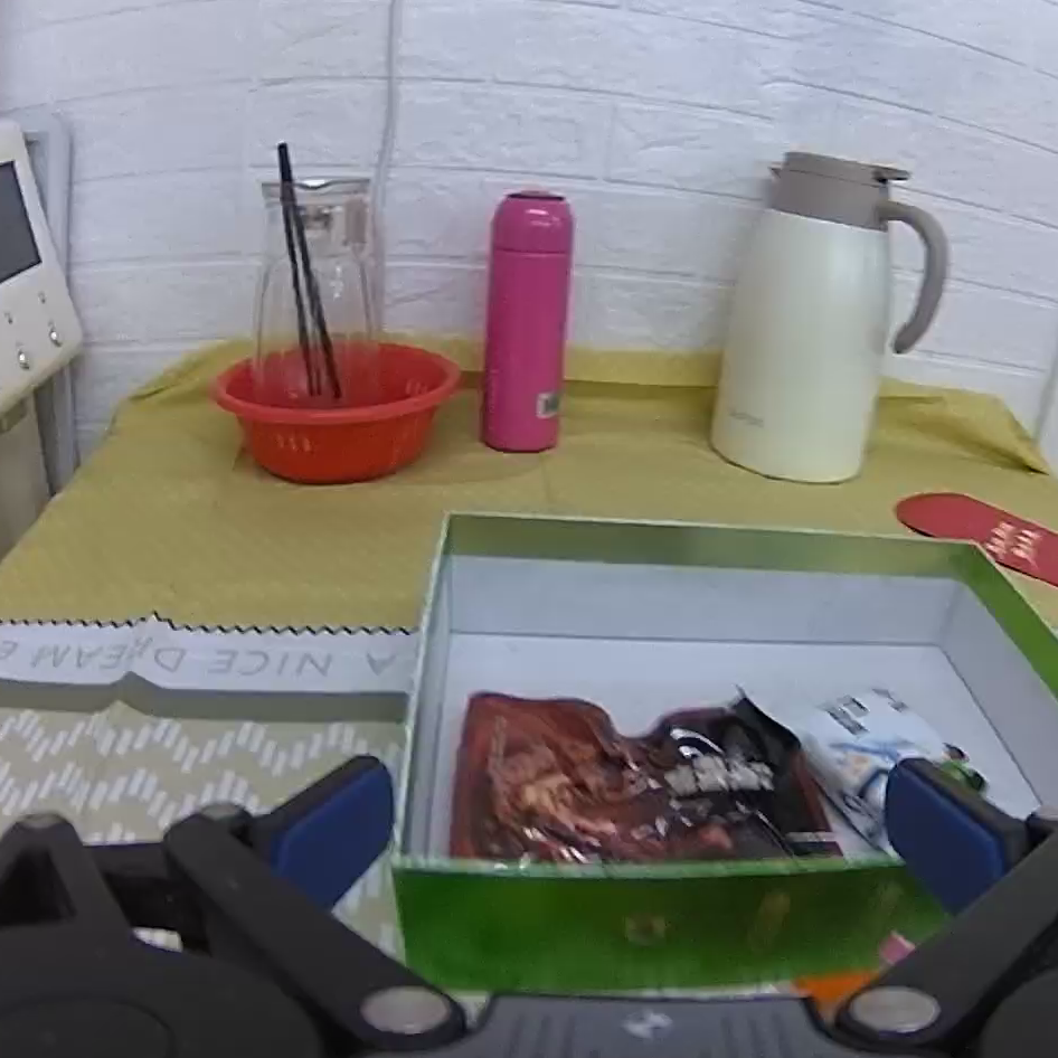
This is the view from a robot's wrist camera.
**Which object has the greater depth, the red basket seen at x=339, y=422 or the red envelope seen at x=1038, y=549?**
The red envelope is deeper.

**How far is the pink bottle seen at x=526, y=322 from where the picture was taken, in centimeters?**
60.1 centimeters, roughly.

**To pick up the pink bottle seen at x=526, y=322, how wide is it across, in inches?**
Just about 2.5 inches.

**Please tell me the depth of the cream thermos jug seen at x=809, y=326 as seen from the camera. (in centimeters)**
Approximately 61.4 centimeters.

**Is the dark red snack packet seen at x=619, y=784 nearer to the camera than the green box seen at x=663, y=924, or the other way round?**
Closer: the green box

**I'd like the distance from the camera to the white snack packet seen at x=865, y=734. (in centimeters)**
It's about 34.8 centimeters away.

